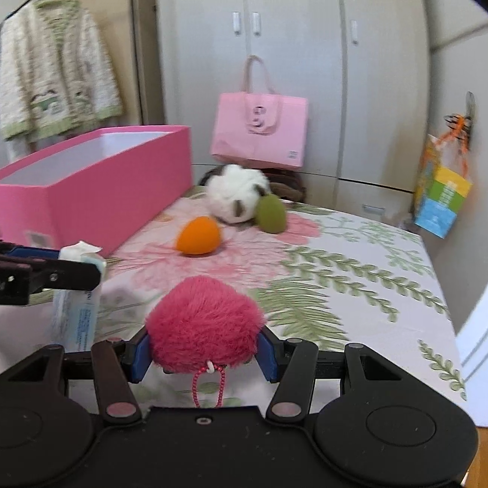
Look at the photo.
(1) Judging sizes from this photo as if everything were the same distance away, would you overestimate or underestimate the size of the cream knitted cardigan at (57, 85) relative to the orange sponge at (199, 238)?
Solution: underestimate
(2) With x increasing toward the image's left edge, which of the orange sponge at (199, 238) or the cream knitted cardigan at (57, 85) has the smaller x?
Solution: the orange sponge
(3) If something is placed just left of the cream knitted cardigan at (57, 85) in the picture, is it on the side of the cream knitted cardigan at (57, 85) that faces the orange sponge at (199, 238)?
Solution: no
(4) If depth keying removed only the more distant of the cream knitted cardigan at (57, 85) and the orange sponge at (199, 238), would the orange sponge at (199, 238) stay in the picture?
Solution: yes
